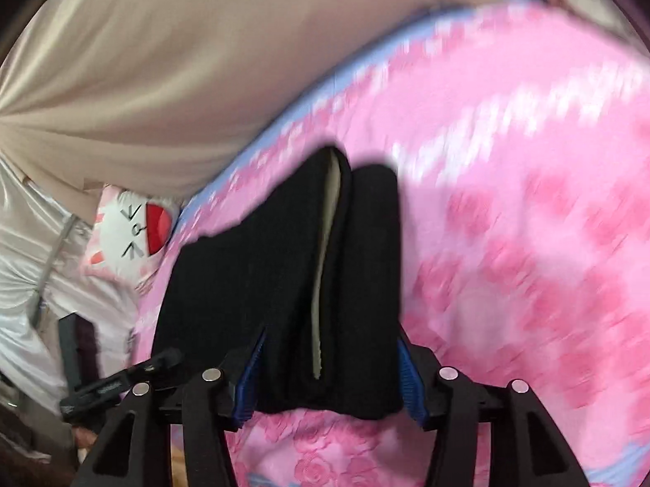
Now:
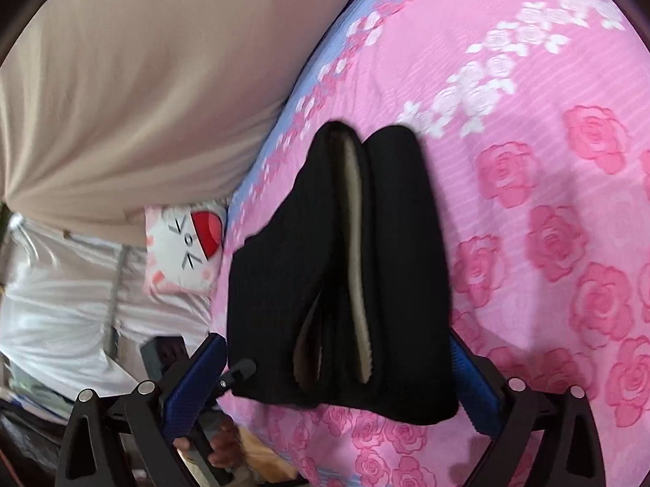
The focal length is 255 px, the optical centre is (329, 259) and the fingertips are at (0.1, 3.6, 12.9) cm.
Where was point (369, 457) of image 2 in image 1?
[312, 462]
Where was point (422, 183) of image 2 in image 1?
[394, 212]
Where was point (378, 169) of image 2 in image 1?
[358, 197]
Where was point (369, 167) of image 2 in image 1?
[351, 194]
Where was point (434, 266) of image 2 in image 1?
[390, 284]
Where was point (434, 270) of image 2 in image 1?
[390, 287]
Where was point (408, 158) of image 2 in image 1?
[385, 193]
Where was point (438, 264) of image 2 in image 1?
[394, 283]
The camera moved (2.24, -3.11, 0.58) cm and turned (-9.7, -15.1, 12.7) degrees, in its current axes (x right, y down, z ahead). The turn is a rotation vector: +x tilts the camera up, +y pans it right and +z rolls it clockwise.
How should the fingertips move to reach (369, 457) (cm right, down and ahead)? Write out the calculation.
Same point in image 1: (312, 462)
Lens distortion: too large to triangulate
Estimated depth: about 12.8 cm
Right of the camera: about 2.6 cm
Down from the camera: about 13.0 cm
Offset = (right, down, depth) - fingertips = (2.6, 13.0, 12.8) - (0.1, 3.6, 12.9) = (2.5, 9.4, -0.1) cm
Would closing now pinch that exact spot? no
